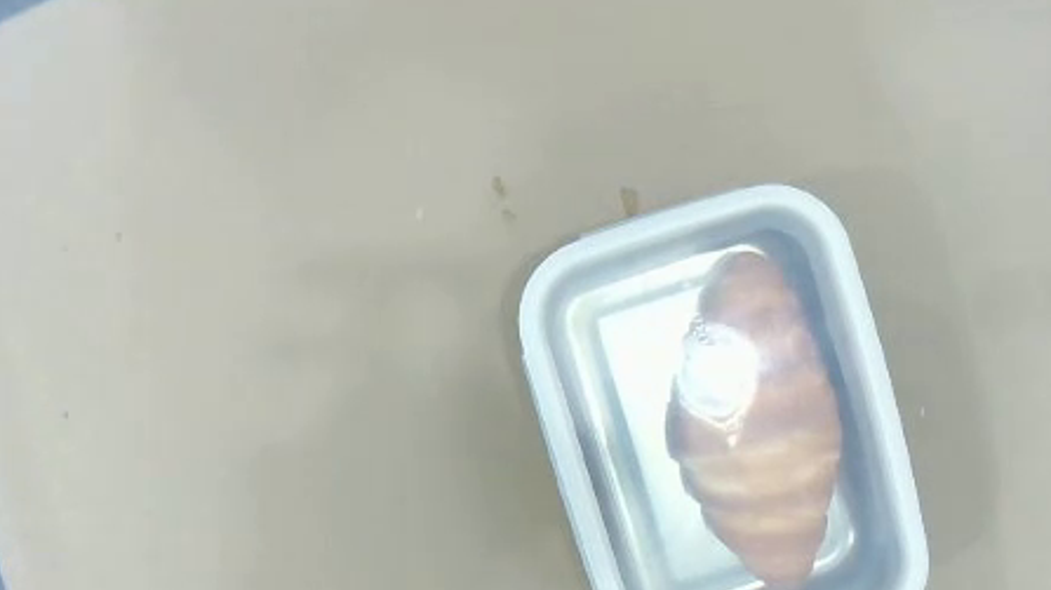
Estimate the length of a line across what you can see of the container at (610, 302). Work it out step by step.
Real size ≈ 13.8 cm
Edge pixels: (560, 491), (891, 393)
Apparent size = √((891 - 560)² + (491 - 393)²) = 345 px
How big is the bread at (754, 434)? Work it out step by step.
Real size ≈ 13.8 cm
Edge pixels: (754, 252), (754, 574)
Apparent size = 574 - 252 = 322 px
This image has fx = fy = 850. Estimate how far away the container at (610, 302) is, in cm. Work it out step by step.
Distance from the camera = focal length · real size / apparent size = 850 · 13.8 / 345 = 34.0 cm
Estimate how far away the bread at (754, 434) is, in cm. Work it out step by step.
Distance from the camera = focal length · real size / apparent size = 850 · 13.8 / 322 = 36.4 cm
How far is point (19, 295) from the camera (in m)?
0.389
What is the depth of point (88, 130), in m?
0.380
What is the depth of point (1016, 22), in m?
0.348
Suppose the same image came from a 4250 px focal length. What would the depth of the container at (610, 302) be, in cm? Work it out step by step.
Distance from the camera = focal length · real size / apparent size = 4250 · 13.8 / 345 = 170.0 cm
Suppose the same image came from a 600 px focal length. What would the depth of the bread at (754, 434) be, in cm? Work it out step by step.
Distance from the camera = focal length · real size / apparent size = 600 · 13.8 / 322 = 25.7 cm
